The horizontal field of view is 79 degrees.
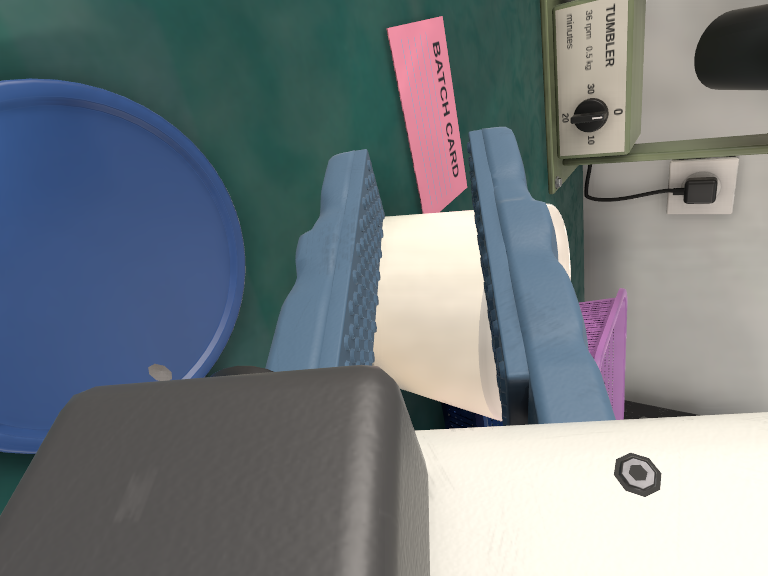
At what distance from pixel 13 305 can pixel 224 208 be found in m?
0.078

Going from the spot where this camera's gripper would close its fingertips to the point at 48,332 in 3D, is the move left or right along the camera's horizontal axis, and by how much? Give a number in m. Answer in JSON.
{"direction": "left", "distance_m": 0.100}

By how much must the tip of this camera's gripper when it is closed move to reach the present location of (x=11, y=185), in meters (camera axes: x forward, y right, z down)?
(-0.004, -0.103, 0.002)

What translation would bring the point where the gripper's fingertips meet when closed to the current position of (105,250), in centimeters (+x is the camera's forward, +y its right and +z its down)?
(1.8, -9.0, 1.9)

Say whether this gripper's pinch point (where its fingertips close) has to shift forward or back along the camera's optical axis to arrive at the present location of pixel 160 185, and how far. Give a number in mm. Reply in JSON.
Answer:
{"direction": "forward", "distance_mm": 32}

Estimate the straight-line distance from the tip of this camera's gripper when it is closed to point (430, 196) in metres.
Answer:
0.210

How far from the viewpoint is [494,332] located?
7.8 centimetres

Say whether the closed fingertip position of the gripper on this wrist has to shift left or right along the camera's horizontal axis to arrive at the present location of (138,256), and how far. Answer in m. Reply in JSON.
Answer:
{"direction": "left", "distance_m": 0.084}

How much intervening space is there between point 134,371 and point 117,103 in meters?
0.090

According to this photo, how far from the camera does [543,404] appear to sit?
0.212ft

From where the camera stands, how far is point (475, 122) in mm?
395

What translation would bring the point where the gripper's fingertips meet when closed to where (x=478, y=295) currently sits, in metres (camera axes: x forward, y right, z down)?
(0.058, 0.041, 0.034)

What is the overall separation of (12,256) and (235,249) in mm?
75

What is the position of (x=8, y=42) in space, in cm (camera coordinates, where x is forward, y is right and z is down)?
(13.2, -10.7, -7.0)

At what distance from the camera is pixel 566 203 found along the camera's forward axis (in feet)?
2.222

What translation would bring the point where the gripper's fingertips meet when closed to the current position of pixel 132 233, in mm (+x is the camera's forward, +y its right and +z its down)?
(25, -85, 12)

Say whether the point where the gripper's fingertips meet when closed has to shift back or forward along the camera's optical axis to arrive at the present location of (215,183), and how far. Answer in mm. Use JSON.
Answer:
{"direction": "forward", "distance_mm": 48}

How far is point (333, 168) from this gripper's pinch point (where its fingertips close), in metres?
0.017

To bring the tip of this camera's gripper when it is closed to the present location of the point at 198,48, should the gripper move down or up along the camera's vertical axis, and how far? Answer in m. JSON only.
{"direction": "up", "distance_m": 0.062}

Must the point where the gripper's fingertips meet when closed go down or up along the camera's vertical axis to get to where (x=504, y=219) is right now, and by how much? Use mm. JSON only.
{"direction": "down", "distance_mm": 17}
